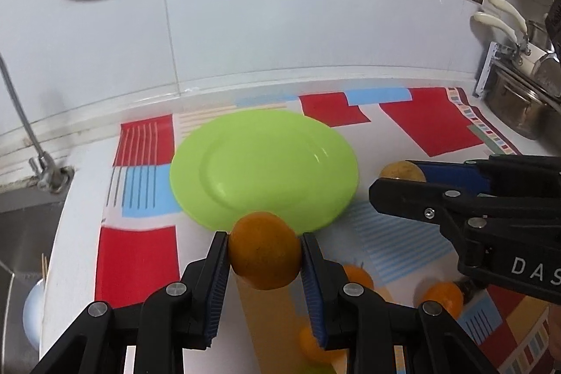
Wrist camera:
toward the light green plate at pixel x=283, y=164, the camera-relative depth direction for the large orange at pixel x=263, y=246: farther
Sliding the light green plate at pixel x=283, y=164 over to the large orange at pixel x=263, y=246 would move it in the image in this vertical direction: down.
